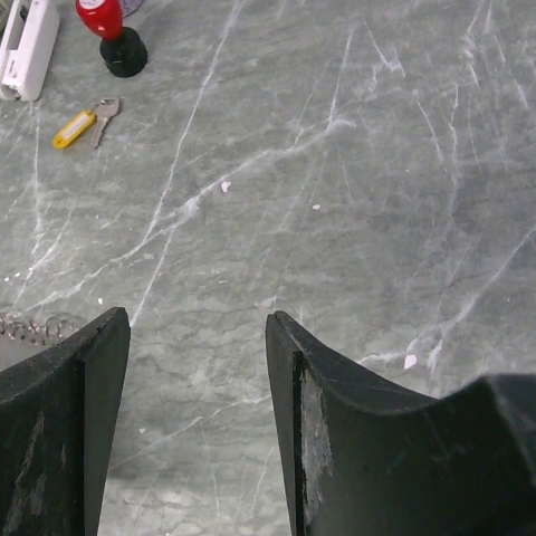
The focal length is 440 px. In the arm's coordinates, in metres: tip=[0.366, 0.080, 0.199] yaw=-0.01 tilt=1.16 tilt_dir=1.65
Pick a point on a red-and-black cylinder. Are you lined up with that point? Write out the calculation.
Red-and-black cylinder: at (111, 34)
Going straight down, the gripper lands at: (262, 353)
Error right in the image ≈ -0.116 m
Error up in the image ≈ 0.264 m
Image right, in the arm's axes = (cos(yaw), sin(yaw)) = (cos(-0.01), sin(-0.01)) = (1.000, -0.010)
Image up, in the arm's axes = (-sin(yaw), cos(yaw)) = (0.010, 1.000)
Move = error right × image right + error up × image up = -0.116 × (1.000, -0.010) + 0.264 × (0.010, 1.000) = (-0.113, 0.265) m
New position = tip + move = (0.366, 0.080) + (-0.113, 0.265) = (0.253, 0.345) m
Length of the move = √((-0.113)² + 0.265²) = 0.288 m
Lined up (within 0.02 m)? 0.288 ≥ 0.02, so no
